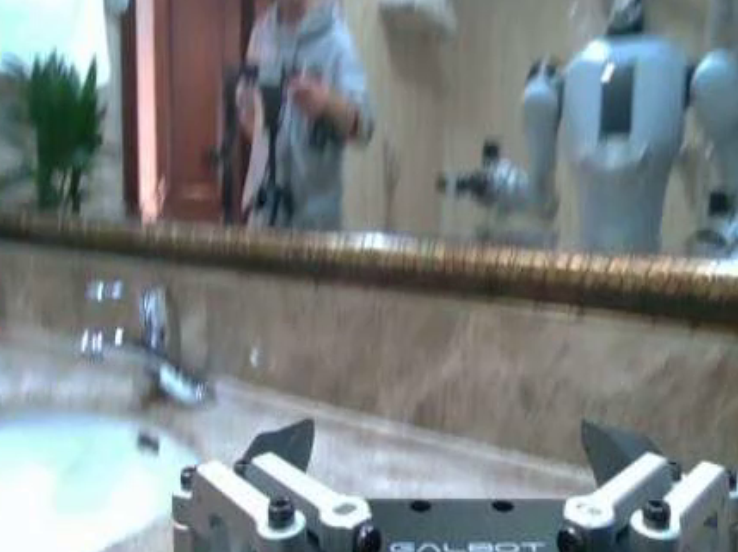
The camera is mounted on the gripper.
Going straight from the faucet at (x=148, y=349) to the spot at pixel (x=596, y=81) covers 103 centimeters.
Taking depth into account, the spot at pixel (x=195, y=270) and the spot at pixel (x=202, y=104) are 173 centimeters apart.
Compared with the spot at pixel (x=393, y=277), the spot at pixel (x=503, y=193) is farther from the lens by 58 centimeters.
The z-distance from the camera to the faucet at (x=148, y=349) is 78 centimeters.
Looking at the spot at pixel (x=195, y=270) and the spot at pixel (x=362, y=7), the one further back is the spot at pixel (x=362, y=7).
